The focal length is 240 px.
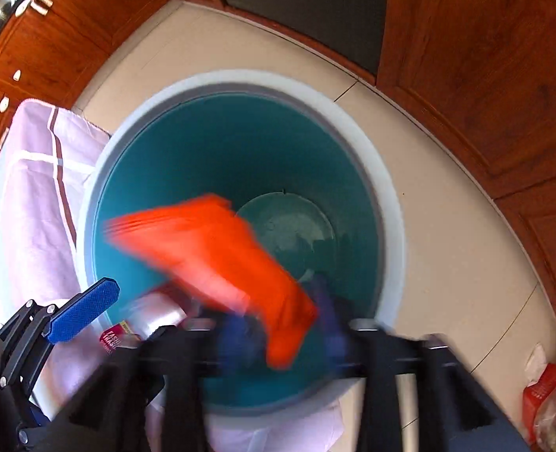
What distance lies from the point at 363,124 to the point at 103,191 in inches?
21.56

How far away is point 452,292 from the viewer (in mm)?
454

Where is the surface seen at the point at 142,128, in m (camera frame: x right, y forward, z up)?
(-0.103, 0.151, 0.073)

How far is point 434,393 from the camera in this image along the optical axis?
42mm

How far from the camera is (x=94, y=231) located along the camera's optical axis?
0.510 ft

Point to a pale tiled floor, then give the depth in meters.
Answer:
(435, 217), 0.476 meters

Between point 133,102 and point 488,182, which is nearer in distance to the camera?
point 488,182

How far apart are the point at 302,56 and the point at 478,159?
0.551 meters

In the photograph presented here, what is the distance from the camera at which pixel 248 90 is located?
0.131 meters

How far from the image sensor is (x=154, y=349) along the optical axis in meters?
0.064

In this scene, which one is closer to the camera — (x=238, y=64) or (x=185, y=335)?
(x=185, y=335)

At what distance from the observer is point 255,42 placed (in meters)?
0.626

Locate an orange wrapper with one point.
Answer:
(215, 257)

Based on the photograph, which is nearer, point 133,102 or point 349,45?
point 349,45

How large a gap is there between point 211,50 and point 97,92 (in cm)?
63.7

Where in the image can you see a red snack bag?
[549, 406]

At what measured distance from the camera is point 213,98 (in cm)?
14.3

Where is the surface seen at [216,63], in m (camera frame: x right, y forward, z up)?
(-0.206, 0.654, 0.537)

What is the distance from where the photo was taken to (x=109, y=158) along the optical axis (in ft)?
0.495

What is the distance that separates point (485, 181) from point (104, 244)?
2.047 feet
